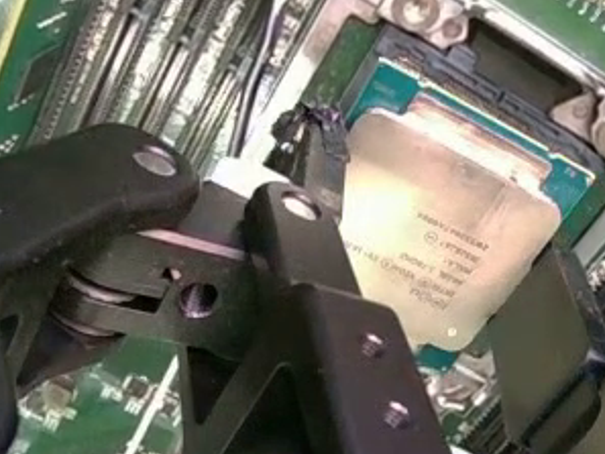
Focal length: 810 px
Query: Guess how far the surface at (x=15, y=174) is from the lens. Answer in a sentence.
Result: Seen from the camera, the surface at (x=15, y=174) lies at a depth of 3.7 inches.
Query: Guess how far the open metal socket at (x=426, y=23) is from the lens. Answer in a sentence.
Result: Seen from the camera, the open metal socket at (x=426, y=23) lies at a depth of 5.9 inches.
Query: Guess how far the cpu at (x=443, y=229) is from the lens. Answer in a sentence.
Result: Seen from the camera, the cpu at (x=443, y=229) lies at a depth of 6.0 inches.
